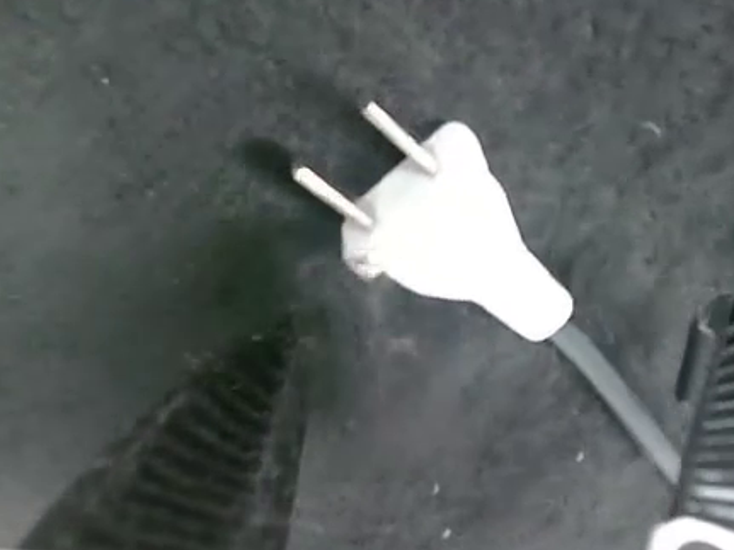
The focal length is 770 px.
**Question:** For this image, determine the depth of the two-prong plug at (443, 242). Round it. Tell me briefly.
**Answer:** The camera sees the two-prong plug at (443, 242) at a depth of 12 cm.

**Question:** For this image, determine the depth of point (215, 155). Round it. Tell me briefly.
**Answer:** The camera sees point (215, 155) at a depth of 11 cm.

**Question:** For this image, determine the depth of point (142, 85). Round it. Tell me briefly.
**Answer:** The camera sees point (142, 85) at a depth of 10 cm.

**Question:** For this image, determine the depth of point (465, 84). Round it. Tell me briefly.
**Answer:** The camera sees point (465, 84) at a depth of 11 cm.

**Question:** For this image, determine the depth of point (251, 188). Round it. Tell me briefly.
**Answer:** The camera sees point (251, 188) at a depth of 11 cm.

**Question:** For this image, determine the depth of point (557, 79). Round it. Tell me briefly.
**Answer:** The camera sees point (557, 79) at a depth of 11 cm.

